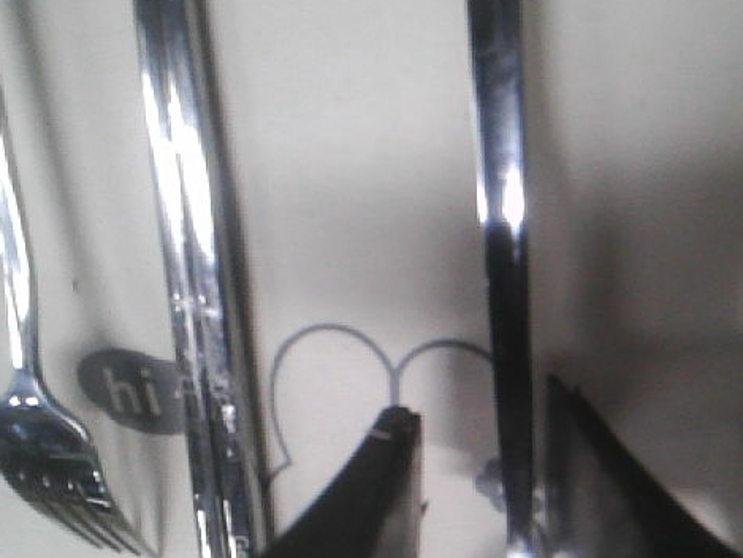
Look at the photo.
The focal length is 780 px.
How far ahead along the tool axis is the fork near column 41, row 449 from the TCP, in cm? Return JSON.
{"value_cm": 2.7}

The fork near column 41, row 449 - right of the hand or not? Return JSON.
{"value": false}

